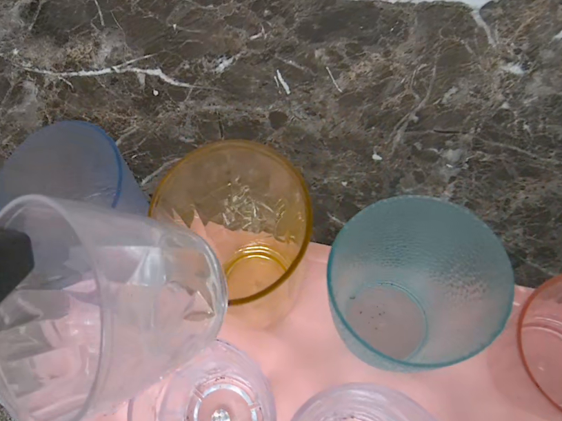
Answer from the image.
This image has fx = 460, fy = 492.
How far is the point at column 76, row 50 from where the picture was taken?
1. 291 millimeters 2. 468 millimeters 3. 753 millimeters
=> 2
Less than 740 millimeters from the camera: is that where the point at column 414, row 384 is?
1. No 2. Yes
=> 2
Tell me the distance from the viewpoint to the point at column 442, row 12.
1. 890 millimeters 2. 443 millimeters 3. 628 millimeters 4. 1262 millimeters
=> 2
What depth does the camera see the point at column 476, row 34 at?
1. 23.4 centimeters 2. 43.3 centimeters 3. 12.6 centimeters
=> 2
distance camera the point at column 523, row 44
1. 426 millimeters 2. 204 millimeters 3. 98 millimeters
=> 1
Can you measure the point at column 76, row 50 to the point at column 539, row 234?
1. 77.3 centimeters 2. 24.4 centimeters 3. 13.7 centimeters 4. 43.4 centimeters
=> 4
